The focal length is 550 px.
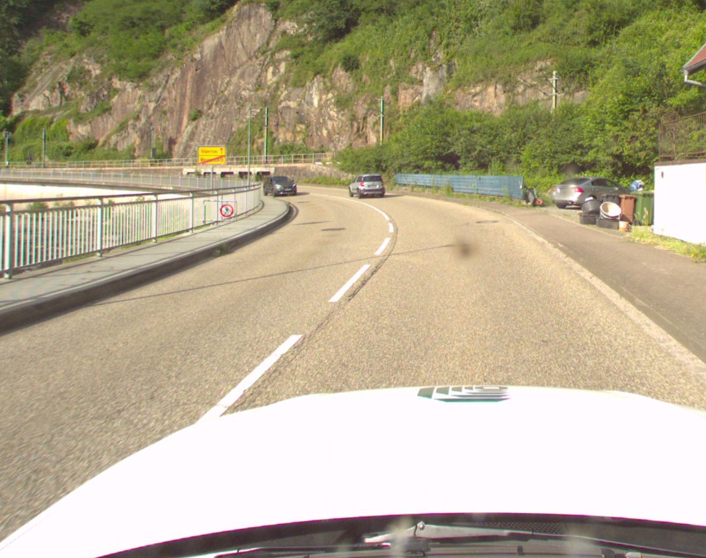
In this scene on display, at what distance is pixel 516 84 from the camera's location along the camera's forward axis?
163 feet

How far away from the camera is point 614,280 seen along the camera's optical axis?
7.08 meters

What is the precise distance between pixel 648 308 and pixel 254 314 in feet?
14.7

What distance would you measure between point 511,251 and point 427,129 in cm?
3178

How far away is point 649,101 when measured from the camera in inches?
991

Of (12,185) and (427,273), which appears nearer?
(427,273)

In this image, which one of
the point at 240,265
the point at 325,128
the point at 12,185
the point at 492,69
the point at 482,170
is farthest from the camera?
the point at 12,185

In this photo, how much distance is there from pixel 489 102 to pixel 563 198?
3277cm

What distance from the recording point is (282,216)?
78.2ft

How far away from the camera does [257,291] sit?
8.58m

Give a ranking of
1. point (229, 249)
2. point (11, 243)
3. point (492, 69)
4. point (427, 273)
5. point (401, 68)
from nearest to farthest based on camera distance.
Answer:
point (427, 273)
point (11, 243)
point (229, 249)
point (492, 69)
point (401, 68)

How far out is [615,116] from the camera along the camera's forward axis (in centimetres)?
2590

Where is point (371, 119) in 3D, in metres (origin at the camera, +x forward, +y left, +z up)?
(65.30, -2.30, 18.84)

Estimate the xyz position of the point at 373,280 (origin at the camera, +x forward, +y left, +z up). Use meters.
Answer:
(8.61, -0.36, -0.02)

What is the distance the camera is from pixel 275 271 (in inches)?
412

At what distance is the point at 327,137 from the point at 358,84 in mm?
7848

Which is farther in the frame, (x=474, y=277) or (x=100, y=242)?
(x=100, y=242)

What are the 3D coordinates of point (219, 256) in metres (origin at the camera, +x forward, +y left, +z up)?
(13.53, 2.92, 0.58)

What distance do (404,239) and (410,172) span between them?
30779 millimetres

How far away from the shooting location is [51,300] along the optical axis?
832 cm

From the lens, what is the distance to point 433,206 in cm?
2642

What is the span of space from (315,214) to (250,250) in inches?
491

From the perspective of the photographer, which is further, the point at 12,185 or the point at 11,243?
the point at 12,185
